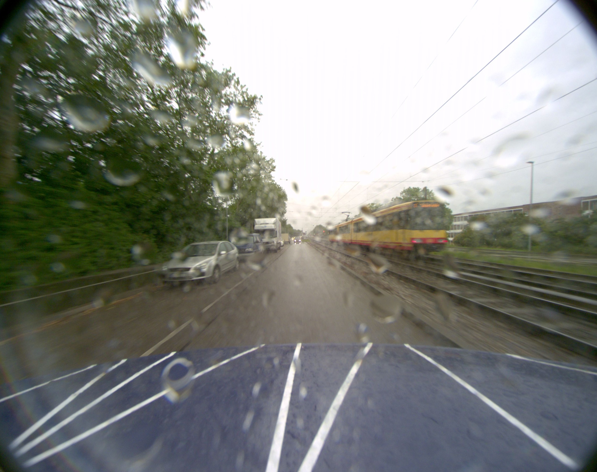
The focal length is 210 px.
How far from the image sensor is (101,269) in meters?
8.77

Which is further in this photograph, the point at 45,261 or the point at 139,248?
the point at 139,248

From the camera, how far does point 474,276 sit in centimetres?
798

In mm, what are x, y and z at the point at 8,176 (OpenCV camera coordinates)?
(-9413, -2005, 6776)

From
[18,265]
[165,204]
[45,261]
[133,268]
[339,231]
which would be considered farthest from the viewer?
[339,231]

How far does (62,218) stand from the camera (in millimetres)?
7637

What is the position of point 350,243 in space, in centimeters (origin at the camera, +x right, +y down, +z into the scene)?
(633, 58, 2613)

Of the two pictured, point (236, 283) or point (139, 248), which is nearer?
point (236, 283)

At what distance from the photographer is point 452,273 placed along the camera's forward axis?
30.1 ft

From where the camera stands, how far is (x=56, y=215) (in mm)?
7493

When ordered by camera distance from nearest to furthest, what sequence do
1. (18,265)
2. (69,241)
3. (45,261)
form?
1. (18,265)
2. (45,261)
3. (69,241)

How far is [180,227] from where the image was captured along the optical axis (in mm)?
14962

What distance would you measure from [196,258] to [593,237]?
32.8 metres

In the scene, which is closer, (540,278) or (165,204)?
(540,278)

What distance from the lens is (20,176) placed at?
25.5 feet

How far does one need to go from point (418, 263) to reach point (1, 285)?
16062mm

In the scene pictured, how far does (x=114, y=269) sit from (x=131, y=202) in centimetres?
334

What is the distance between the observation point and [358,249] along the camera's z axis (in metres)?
24.3

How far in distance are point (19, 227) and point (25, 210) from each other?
45.4 inches

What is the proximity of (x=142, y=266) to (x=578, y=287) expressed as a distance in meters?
17.3

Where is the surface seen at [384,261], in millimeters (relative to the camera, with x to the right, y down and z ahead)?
(5019, 1348, 12448)

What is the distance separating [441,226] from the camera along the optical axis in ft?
40.7

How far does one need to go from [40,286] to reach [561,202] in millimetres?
113730
